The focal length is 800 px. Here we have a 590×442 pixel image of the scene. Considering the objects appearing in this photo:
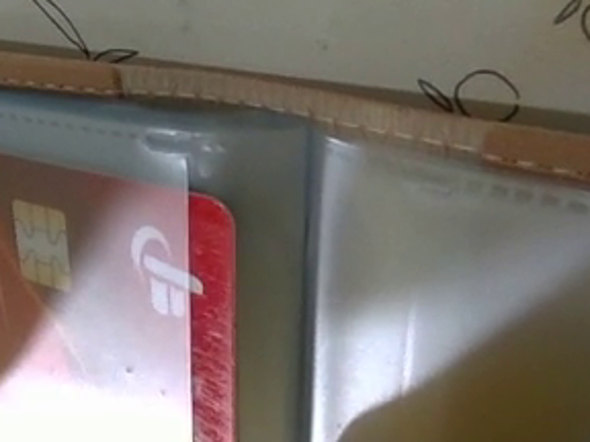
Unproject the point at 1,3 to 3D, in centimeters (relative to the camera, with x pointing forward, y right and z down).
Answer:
(10.2, -3.9, -2.9)

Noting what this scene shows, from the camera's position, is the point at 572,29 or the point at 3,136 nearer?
the point at 572,29

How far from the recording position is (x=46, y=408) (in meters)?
0.11

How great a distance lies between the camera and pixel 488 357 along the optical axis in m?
0.08

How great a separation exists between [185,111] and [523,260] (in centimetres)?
3.8

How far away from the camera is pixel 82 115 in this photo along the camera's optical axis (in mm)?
88

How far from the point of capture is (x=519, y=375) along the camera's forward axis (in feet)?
0.27

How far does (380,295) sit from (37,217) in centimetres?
4.2

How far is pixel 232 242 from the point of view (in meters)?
0.08

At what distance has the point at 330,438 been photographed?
0.319 feet

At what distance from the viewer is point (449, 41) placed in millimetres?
78

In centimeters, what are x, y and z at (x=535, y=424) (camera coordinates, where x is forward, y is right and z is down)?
(8.4, 2.4, 2.1)

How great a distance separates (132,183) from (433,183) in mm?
32

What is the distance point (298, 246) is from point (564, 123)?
2.9 centimetres

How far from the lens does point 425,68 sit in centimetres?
8.0

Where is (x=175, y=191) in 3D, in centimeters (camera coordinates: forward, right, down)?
(8.4, -1.3, -0.3)

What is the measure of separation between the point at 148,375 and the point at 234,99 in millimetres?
35

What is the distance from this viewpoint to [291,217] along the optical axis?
0.282ft
